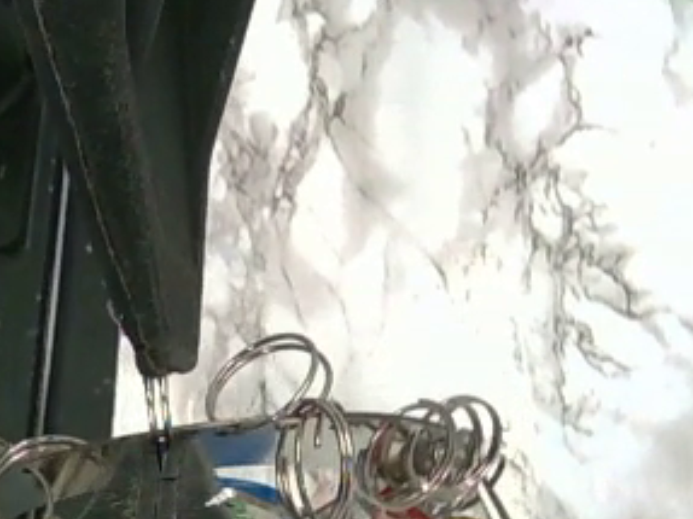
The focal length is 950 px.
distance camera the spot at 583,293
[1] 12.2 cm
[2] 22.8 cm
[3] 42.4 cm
[3] 42.4 cm
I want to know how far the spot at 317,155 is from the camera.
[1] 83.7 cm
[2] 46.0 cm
[2] 46.0 cm
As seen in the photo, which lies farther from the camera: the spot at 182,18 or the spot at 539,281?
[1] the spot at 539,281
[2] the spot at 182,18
[1] the spot at 539,281
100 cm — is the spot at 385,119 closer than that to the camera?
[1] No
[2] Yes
[2] Yes
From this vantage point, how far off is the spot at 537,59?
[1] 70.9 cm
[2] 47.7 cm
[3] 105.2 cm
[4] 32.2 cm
[2] 47.7 cm
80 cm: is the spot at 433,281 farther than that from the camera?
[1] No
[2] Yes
[1] No
